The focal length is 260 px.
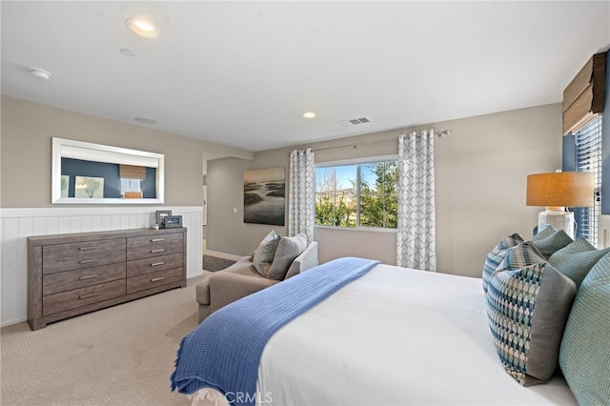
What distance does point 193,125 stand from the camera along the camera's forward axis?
3814mm

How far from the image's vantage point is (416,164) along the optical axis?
372 centimetres

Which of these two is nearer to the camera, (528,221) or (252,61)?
(252,61)

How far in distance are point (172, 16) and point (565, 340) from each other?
96.0 inches

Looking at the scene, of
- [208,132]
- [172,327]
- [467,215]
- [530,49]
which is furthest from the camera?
[208,132]

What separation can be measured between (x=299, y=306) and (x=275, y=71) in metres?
1.90

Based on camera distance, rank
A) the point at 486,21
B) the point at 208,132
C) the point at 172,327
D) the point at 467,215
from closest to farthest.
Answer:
the point at 486,21 → the point at 172,327 → the point at 467,215 → the point at 208,132

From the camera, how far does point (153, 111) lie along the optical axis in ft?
10.6

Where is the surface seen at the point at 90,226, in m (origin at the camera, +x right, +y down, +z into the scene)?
(-2.78, 0.30, 3.32)

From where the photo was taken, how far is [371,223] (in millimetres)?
4379

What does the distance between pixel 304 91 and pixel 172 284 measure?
10.6ft

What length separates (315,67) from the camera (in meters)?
2.16

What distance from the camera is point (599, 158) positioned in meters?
2.16

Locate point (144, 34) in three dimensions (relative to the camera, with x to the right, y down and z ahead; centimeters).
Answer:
(-109, -115, 175)

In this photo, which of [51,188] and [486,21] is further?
[51,188]

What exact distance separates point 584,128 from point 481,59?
1440mm

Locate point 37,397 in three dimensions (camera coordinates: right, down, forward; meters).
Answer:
(-1.77, 1.29, 1.70)

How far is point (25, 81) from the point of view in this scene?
243cm

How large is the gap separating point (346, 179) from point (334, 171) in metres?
0.31

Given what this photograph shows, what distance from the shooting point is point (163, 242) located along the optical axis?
144 inches

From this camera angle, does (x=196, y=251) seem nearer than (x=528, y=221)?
No

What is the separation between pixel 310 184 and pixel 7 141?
3878 millimetres

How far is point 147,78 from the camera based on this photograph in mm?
2371
